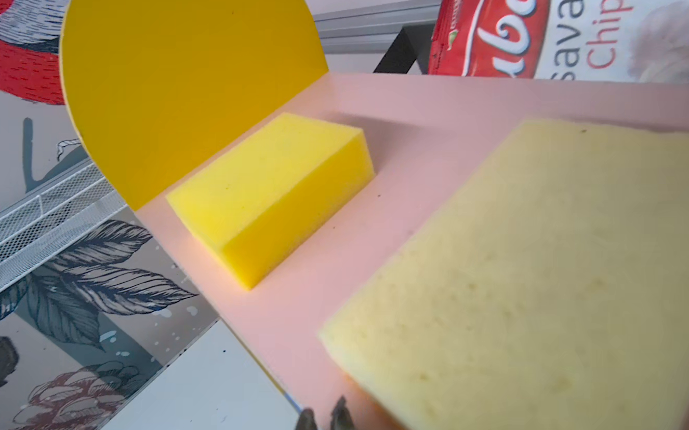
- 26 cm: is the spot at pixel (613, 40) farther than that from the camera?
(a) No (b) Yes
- a
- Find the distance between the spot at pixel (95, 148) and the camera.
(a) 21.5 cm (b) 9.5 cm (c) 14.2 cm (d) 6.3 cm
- a
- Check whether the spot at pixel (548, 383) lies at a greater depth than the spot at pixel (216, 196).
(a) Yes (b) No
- b
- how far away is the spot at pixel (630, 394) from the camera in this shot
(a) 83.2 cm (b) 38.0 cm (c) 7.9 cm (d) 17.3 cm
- c
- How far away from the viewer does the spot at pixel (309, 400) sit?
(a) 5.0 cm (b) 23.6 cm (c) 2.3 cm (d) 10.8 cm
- d
